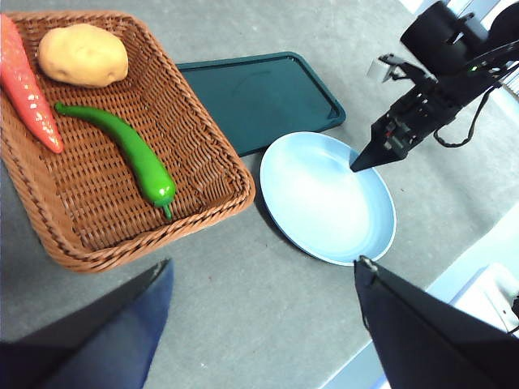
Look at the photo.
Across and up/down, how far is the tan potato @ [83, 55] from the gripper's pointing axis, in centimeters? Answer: left 19.3 cm; up 7.3 cm
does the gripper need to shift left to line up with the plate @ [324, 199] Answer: no
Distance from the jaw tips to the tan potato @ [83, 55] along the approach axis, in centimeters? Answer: 30.3 cm
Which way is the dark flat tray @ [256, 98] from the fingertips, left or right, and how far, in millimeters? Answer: left 13 mm
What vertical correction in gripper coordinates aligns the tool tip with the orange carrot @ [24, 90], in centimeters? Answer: up 4.2 cm
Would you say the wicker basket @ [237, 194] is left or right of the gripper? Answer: left
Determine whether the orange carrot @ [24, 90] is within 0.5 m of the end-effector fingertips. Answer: yes
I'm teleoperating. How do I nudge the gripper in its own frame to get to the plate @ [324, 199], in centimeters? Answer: right 8.0 cm; down 10.8 cm; forward 34.7 cm
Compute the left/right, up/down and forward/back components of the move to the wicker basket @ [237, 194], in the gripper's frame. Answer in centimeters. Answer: left 2.9 cm; down 5.9 cm; forward 23.6 cm
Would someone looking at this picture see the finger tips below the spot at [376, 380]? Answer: no
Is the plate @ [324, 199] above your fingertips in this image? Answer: yes
